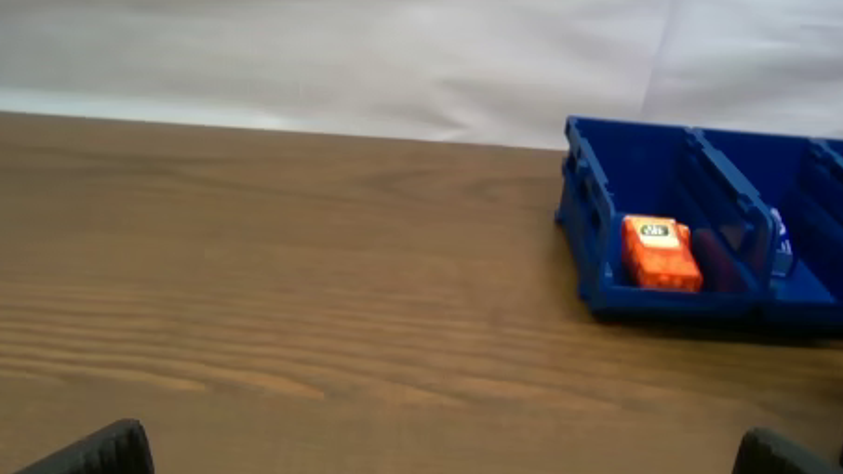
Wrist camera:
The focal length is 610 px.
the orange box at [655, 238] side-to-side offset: 12.8 cm right
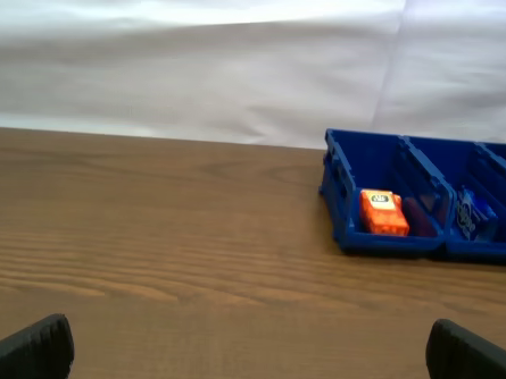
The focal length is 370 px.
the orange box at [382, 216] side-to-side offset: 12.6 cm right
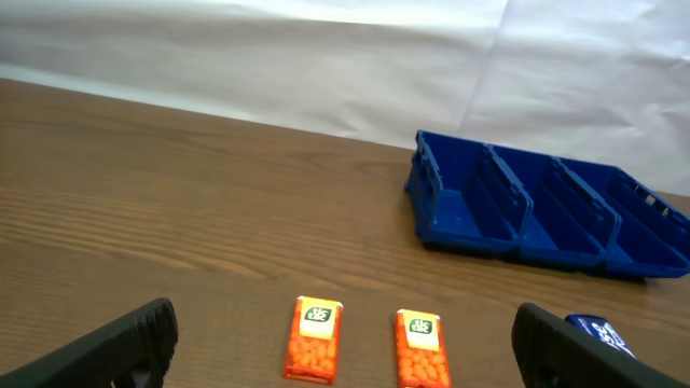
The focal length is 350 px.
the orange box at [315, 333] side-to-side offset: 2.5 cm left
